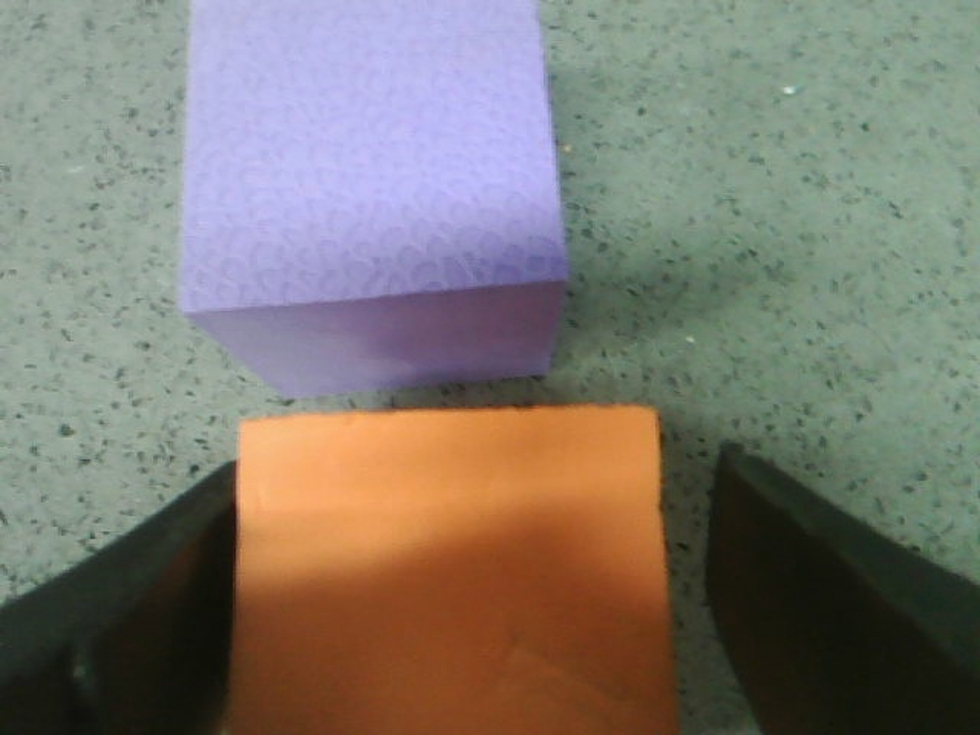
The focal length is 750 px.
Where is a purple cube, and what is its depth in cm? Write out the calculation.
Location: (375, 238)
Edges: (184, 198), (558, 198)
Span in pixels = 558 - 184 = 374 px
Physical span ~ 6.0 cm
Distance from the camera = focal length * physical span / span in pixels = 750 * 6.0 / 374 = 12.0 cm
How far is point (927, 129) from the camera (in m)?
0.189
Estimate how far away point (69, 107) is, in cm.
19.7
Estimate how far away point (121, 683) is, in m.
0.070
